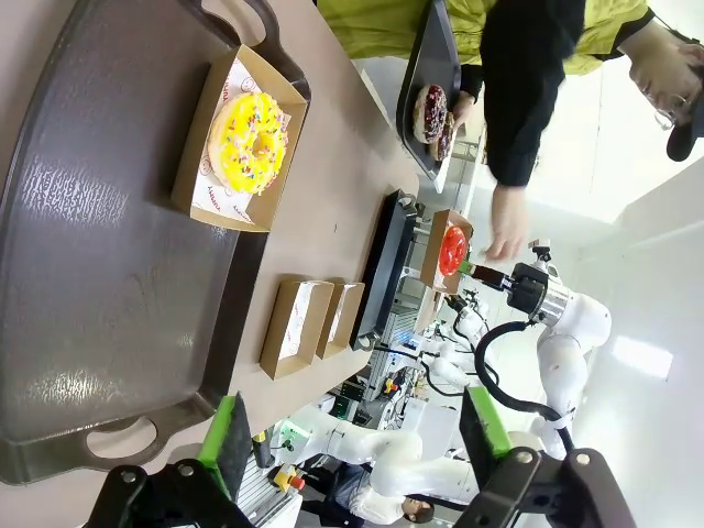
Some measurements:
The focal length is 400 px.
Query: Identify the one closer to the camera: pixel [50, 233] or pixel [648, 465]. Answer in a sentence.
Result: Pixel [50, 233] is the nearer one.
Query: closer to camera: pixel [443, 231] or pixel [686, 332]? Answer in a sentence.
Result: Pixel [443, 231] is nearer.
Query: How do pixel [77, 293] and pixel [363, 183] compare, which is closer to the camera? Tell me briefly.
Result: Pixel [77, 293], by the look of it.
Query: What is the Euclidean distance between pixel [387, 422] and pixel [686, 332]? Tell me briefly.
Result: approx 90.9 inches
